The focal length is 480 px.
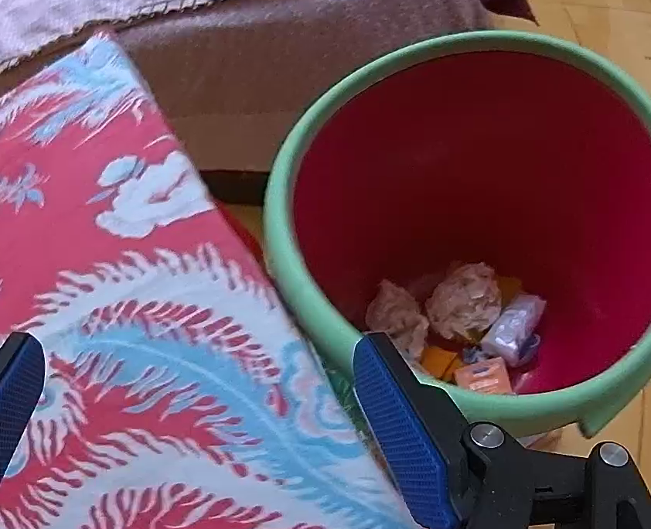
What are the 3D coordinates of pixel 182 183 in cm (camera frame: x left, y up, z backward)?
(7.5, 4.3, -24.2)

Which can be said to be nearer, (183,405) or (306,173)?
(183,405)

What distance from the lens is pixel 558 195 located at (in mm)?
338

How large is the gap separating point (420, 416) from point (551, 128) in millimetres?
283

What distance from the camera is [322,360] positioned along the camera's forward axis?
20.1 centimetres

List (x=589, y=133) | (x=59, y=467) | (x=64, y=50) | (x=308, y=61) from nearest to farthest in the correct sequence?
(x=59, y=467) < (x=589, y=133) < (x=308, y=61) < (x=64, y=50)

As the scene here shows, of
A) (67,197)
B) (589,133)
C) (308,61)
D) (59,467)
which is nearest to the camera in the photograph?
(59,467)

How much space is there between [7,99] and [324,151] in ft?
1.045

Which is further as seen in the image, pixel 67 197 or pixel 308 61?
pixel 308 61

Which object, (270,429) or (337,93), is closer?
(270,429)

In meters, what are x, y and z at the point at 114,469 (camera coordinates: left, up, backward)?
(0.078, -0.083, -0.164)

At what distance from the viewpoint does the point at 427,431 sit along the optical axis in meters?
0.086

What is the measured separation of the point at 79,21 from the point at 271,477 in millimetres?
776

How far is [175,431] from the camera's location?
170 millimetres

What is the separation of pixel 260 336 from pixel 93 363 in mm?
77

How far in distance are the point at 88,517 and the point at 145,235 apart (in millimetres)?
140

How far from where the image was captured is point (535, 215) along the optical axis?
0.370 m

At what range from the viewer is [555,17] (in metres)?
1.133

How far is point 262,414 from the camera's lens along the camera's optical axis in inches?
6.66

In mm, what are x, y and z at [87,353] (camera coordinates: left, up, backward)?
(105, -43, -195)

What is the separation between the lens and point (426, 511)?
7.9 centimetres

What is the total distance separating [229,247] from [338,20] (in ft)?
1.490

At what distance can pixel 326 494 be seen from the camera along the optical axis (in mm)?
149
